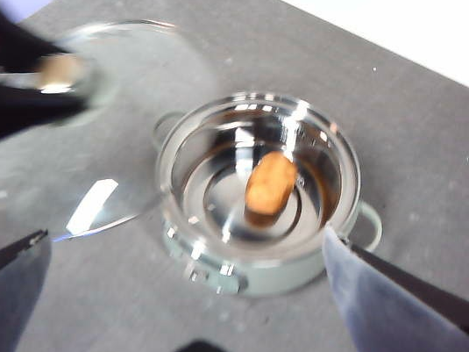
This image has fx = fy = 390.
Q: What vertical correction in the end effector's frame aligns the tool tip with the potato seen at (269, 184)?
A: down: 0.130m
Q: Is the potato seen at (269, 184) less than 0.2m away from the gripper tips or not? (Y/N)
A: N
